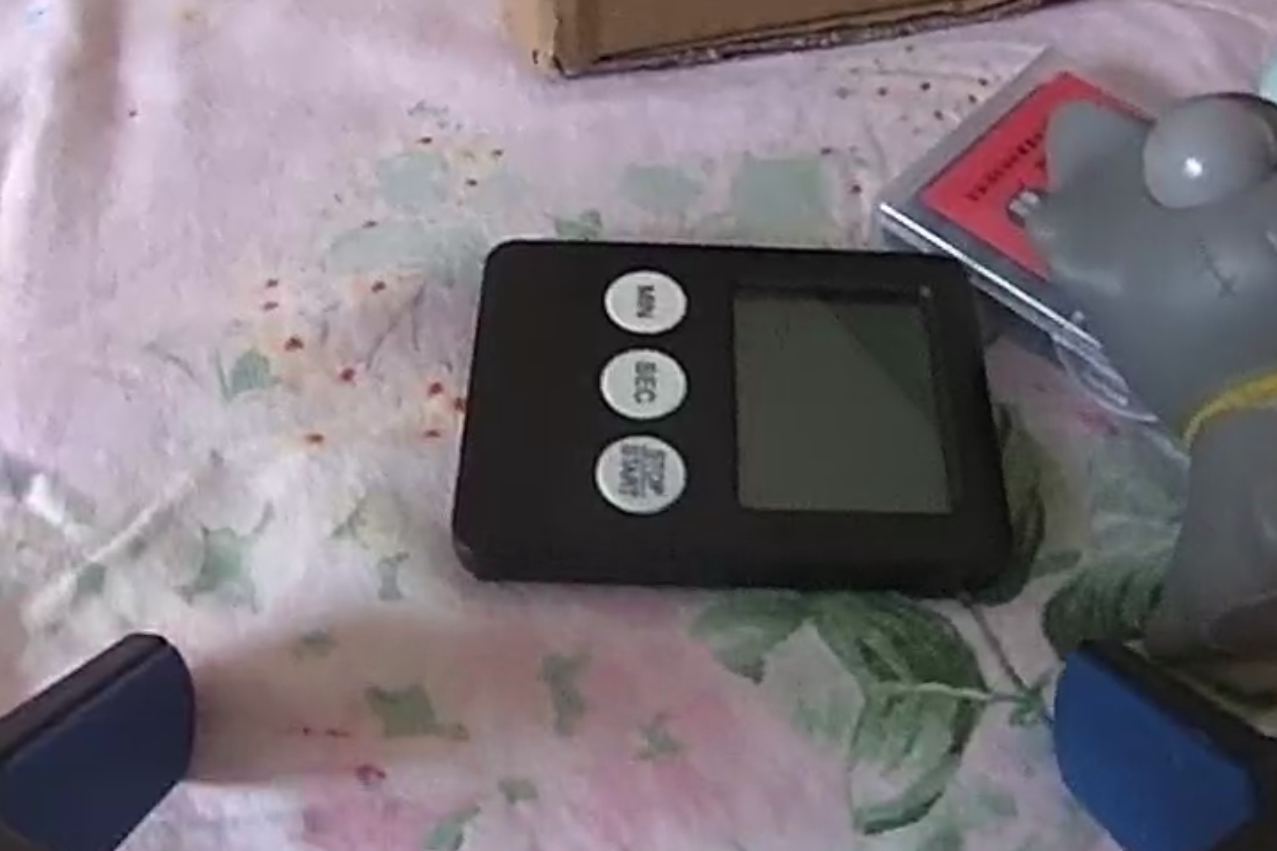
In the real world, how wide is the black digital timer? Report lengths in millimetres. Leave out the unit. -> 68
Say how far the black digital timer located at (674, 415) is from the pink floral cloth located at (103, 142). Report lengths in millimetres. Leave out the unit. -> 113
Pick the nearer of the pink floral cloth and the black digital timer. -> black digital timer
